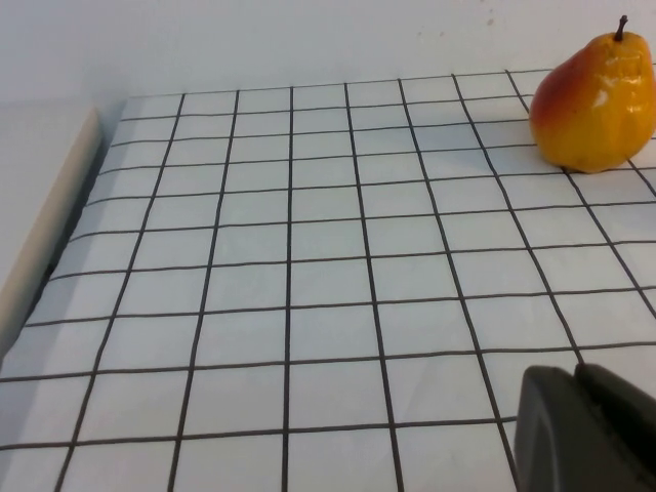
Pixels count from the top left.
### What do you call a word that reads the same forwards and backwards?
A palindrome

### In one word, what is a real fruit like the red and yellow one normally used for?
Eating

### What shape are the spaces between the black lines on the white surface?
They are four-sided, like squares seen at an angle.

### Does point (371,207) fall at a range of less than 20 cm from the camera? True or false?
False

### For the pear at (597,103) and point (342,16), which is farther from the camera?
point (342,16)

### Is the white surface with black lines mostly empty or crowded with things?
Mostly empty

